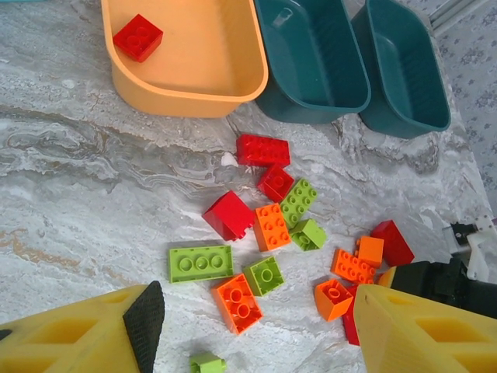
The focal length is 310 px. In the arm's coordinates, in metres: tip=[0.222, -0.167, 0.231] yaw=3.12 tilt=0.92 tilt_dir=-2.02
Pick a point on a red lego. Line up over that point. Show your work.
Red lego: at (138, 38)
Going straight down, the gripper lands at: (139, 301)
Offset right in the picture ≈ -0.041 m
Offset up in the picture ≈ 0.256 m
Picture right, in the arm's axes = (cos(yaw), sin(yaw)) = (cos(3.12), sin(3.12)) = (-1.000, 0.022)
Picture up, in the arm's axes = (-sin(yaw), cos(yaw)) = (-0.022, -1.000)
Move = offset right · picture right + offset up · picture up = -0.041 · (-1.000, 0.022) + 0.256 · (-0.022, -1.000) = (0.035, -0.257) m
New position = tip + move = (0.222, -0.167) + (0.035, -0.257) = (0.257, -0.424) m
Distance to move = √(0.035² + (-0.257)²) = 0.259 m
Lined up already (within 0.02 m)? 0.259 ≥ 0.02, so no
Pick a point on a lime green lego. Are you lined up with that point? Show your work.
Lime green lego: at (210, 262)
Going straight down, the gripper lands at: (139, 301)
Offset right in the picture ≈ 0.061 m
Offset up in the picture ≈ 0.037 m
Picture right, in the arm's axes = (cos(yaw), sin(yaw)) = (cos(3.12), sin(3.12)) = (-1.000, 0.022)
Picture up, in the arm's axes = (-sin(yaw), cos(yaw)) = (-0.022, -1.000)
Move = offset right · picture right + offset up · picture up = 0.061 · (-1.000, 0.022) + 0.037 · (-0.022, -1.000) = (-0.062, -0.036) m
New position = tip + move = (0.222, -0.167) + (-0.062, -0.036) = (0.160, -0.203) m
Distance to move = √((-0.062)² + (-0.036)²) = 0.072 m
Lined up (within 0.02 m)? 0.072 ≥ 0.02, so no
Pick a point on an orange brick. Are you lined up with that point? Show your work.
Orange brick: at (269, 228)
Going straight down, the gripper lands at: (139, 301)
Offset right in the picture ≈ 0.124 m
Offset up in the picture ≈ 0.077 m
Picture right, in the arm's axes = (cos(yaw), sin(yaw)) = (cos(3.12), sin(3.12)) = (-1.000, 0.022)
Picture up, in the arm's axes = (-sin(yaw), cos(yaw)) = (-0.022, -1.000)
Move = offset right · picture right + offset up · picture up = 0.124 · (-1.000, 0.022) + 0.077 · (-0.022, -1.000) = (-0.126, -0.074) m
New position = tip + move = (0.222, -0.167) + (-0.126, -0.074) = (0.096, -0.241) m
Distance to move = √((-0.126)² + (-0.074)²) = 0.146 m
Lined up (within 0.02 m)? 0.146 ≥ 0.02, so no
